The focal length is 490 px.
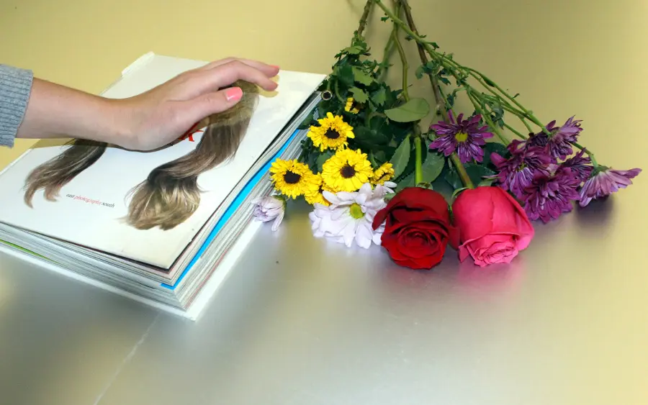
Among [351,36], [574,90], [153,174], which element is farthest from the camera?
[351,36]

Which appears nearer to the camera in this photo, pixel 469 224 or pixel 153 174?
pixel 469 224

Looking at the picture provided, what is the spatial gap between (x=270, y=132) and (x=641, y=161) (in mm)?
488

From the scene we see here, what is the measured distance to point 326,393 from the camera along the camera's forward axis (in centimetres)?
50

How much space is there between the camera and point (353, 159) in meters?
0.60

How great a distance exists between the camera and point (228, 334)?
56cm

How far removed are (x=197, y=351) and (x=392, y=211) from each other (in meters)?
0.27

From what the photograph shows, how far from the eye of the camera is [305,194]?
2.10ft

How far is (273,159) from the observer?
663 millimetres

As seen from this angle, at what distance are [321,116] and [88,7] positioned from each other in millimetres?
728

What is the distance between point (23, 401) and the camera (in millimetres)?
532

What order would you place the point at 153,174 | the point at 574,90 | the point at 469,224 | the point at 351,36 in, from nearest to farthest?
1. the point at 469,224
2. the point at 153,174
3. the point at 574,90
4. the point at 351,36

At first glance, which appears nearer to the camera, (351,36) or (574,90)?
(574,90)

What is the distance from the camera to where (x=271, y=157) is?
2.15ft

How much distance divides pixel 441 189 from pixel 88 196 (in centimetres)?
45

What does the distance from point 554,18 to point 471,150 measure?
1.43 feet

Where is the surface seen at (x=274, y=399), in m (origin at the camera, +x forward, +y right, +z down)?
(0.50, -0.05, 0.20)

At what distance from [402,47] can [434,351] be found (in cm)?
56

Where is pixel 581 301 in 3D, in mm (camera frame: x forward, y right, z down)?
(536, 280, 107)

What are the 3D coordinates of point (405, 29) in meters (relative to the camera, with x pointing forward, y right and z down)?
(0.75, 0.12, -0.26)

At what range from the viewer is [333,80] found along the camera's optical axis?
677 millimetres

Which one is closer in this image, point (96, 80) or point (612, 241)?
point (612, 241)

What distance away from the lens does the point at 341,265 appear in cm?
61
